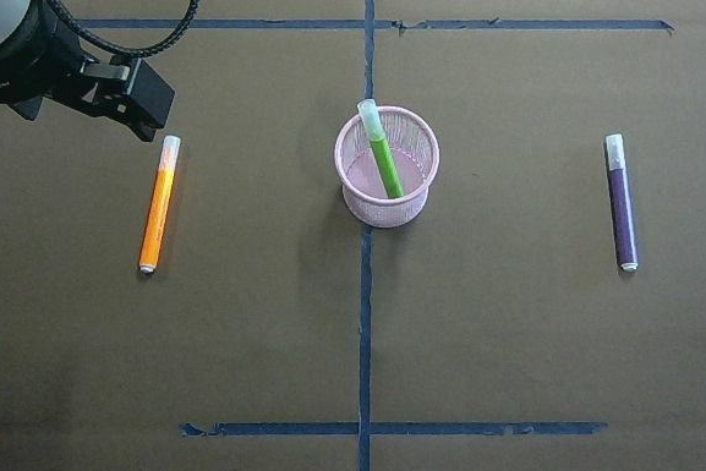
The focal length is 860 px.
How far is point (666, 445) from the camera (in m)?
0.756
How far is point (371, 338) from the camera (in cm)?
78.4
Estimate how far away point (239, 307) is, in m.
0.793
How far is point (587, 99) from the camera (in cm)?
86.7
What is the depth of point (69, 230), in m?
0.818
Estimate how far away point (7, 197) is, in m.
0.827
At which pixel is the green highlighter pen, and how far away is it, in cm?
(368, 113), 75.2 cm
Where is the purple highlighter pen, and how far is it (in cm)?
(623, 211), 81.8 cm
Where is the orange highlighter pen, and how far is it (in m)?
(169, 153), 0.841 m
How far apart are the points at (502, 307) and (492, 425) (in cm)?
10.4
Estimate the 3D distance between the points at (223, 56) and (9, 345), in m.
0.340
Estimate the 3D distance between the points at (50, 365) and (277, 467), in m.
0.225
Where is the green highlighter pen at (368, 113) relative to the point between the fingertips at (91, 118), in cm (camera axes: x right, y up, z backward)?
20.0, 0.6, -12.7
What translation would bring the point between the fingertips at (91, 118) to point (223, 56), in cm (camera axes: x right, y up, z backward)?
4.6, 6.6, -26.0
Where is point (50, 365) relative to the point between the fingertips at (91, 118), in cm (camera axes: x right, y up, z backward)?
-8.7, -22.1, -14.5
